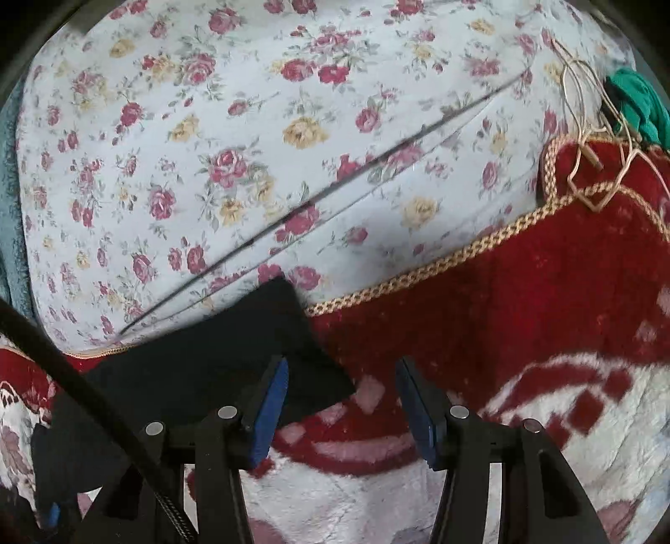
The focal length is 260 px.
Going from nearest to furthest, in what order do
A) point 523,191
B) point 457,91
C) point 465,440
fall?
1. point 465,440
2. point 457,91
3. point 523,191

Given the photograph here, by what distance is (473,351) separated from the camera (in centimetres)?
16.5

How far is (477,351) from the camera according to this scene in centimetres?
16.4

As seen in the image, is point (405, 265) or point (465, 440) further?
point (405, 265)

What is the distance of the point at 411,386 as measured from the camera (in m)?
0.09

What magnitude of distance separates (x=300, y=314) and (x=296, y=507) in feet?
0.47

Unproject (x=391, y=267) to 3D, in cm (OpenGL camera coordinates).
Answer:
(4.2, 2.2, -19.5)

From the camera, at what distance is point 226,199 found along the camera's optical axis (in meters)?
0.16

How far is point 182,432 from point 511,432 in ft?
0.36

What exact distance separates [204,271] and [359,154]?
140 mm

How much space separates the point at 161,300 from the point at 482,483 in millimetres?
247

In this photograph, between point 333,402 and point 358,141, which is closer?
point 358,141

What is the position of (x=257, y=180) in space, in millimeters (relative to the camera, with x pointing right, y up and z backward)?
(-52, 77, -154)

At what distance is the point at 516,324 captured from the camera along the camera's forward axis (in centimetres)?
15.0

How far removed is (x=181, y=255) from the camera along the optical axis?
0.17 metres

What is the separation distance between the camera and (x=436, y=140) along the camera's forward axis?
137 mm

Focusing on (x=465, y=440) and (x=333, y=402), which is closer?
(x=465, y=440)

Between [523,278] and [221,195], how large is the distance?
0.22m

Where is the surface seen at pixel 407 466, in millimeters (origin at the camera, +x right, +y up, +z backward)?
(45, -109, -135)

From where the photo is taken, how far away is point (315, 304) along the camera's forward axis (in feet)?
0.71

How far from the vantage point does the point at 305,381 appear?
0.18 metres

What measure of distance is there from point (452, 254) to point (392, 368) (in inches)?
3.87

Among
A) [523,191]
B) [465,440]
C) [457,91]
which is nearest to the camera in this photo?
[465,440]
